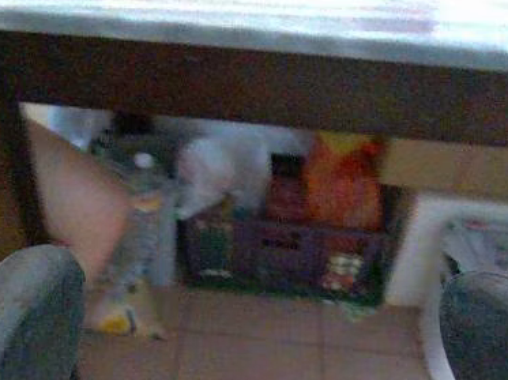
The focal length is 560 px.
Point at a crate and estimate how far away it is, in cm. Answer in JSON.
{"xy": [254, 255], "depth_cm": 116.6}
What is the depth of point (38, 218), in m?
0.651
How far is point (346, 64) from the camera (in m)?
0.430
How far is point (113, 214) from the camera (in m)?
0.826
